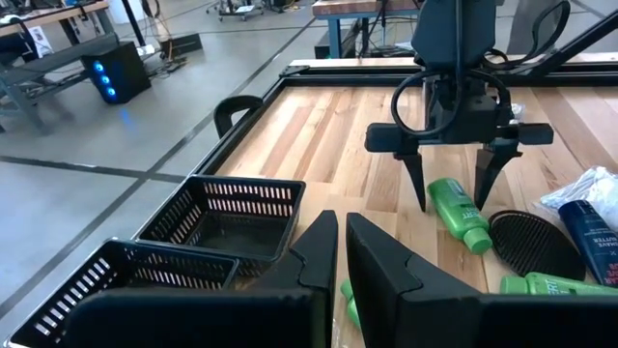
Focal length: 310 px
If we cropped this photo down to only its right half, would the black disc still be in it?
yes
If the black disc were pushed a little toward the right edge of the frame, would it get farther from the centre?
yes
